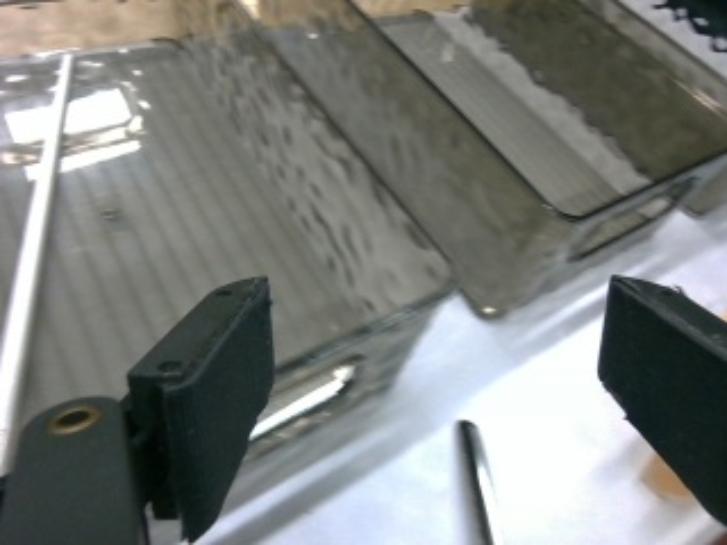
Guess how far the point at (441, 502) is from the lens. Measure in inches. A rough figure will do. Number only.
7
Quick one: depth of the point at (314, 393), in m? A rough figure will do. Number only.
0.16
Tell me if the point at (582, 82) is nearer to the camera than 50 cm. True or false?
true
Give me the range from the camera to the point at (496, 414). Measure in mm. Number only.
207
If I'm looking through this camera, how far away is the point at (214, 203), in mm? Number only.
244
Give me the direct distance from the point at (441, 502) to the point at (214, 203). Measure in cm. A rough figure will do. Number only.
17
